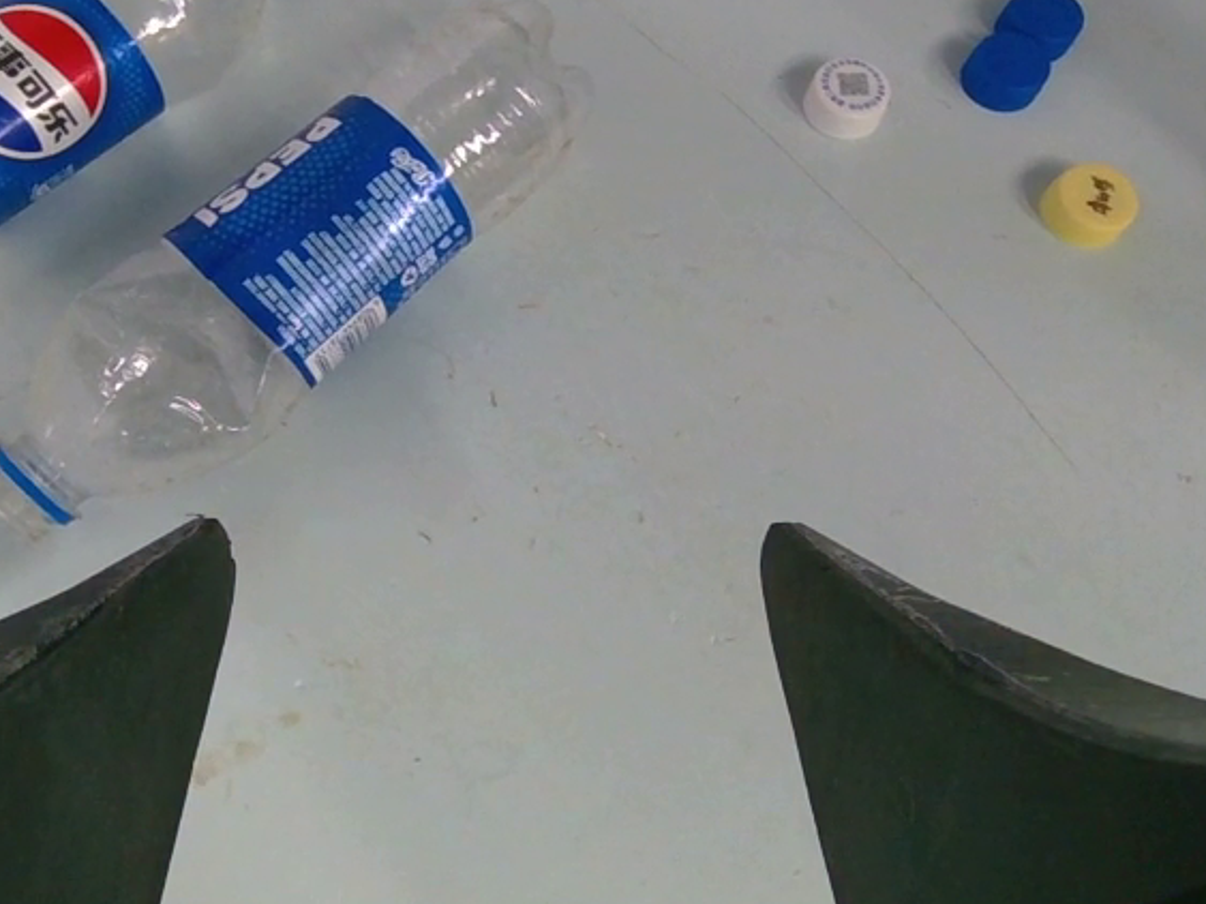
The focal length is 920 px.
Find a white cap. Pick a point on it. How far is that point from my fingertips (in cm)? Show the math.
Where the fingertips would meet: at (488, 546), depth ≈ 14.9 cm
White cap: at (847, 93), depth ≈ 34.9 cm
Ahead = object depth - fingertip depth = 34.9 - 14.9 = 20.0 cm
Right of the fingertips ≈ 13.3 cm
Down from the fingertips ≈ -14.9 cm
Straight-line distance = sqrt(ahead^2 + right^2 + down^2) = sqrt(20.0^2 + 13.3^2 + (-14.9)^2) = 28.3 cm
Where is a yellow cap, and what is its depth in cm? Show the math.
Position in the image: (1087, 204)
Edge pixels: (1059, 236), (1121, 174)
Size in the image = sqrt((1121 - 1059)^2 + (236 - 174)^2) = 88 px
True size ≈ 3.2 cm
Depth = focal length * true size / size in the image = 920 * 3.2 / 88 = 33.5 cm
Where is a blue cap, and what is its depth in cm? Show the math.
Position in the image: (1042, 16)
Edge pixels: (1012, 0), (1078, 35)
Size in the image = sqrt((1078 - 1012)^2 + (35 - 0)^2) = 75 px
True size ≈ 2.9 cm
Depth = focal length * true size / size in the image = 920 * 2.9 / 75 = 35.6 cm
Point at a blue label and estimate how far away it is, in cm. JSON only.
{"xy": [26, 91], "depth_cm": 29.7}
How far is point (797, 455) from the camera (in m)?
0.305
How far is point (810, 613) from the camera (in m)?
0.127
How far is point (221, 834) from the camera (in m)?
0.261
